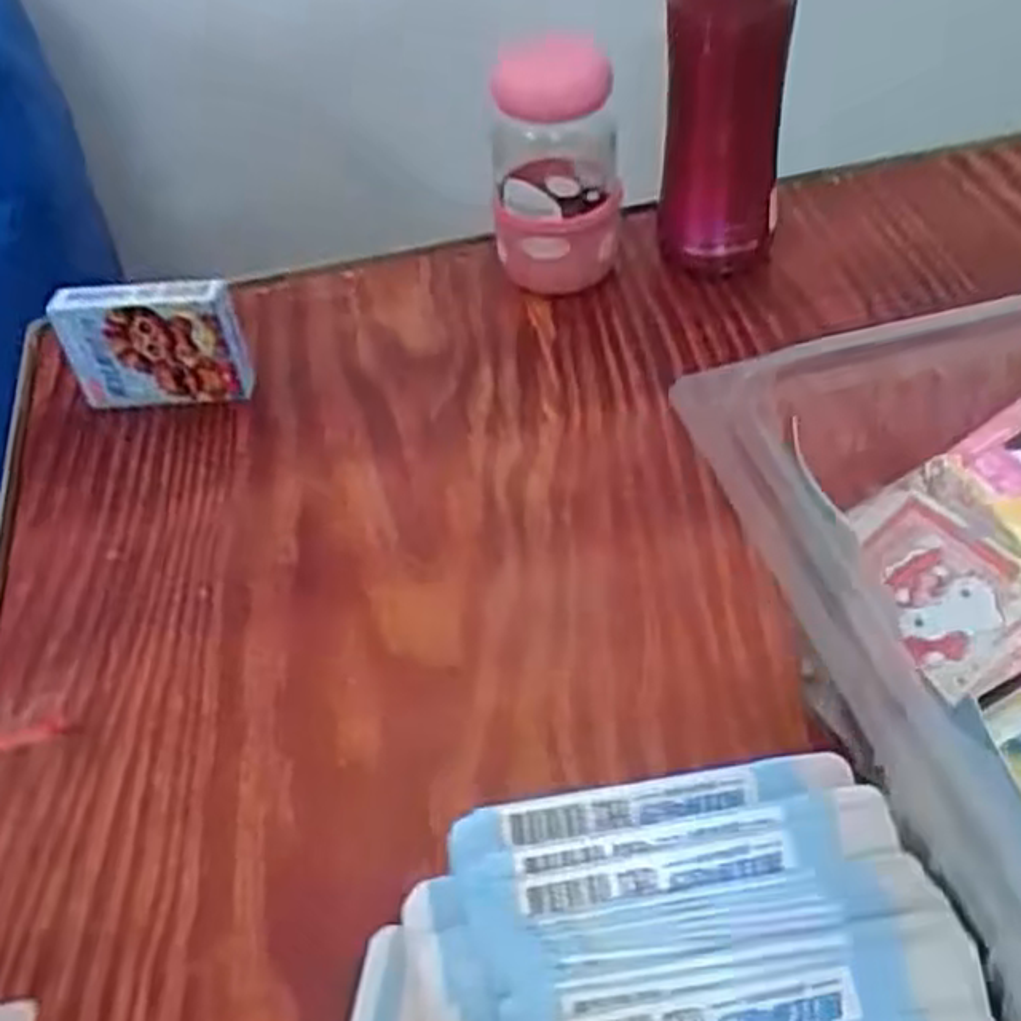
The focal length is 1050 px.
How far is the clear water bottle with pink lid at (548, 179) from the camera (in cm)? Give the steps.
Opposite edges: (553, 34), (559, 294)
Actual span ≈ 15.0 cm
Span in pixels = √((559 - 553)² + (294 - 34)²) = 260 px
Distance = focal length × actual span / span in pixels = 1050 × 15.0 / 260 = 60.6 cm
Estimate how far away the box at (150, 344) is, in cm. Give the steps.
Opposite edges: (62, 350), (244, 337)
Actual span ≈ 9.9 cm
Span in pixels = √((244 - 62)² + (350 - 337)²) = 182 px
Distance = focal length × actual span / span in pixels = 1050 × 9.9 / 182 = 57.1 cm
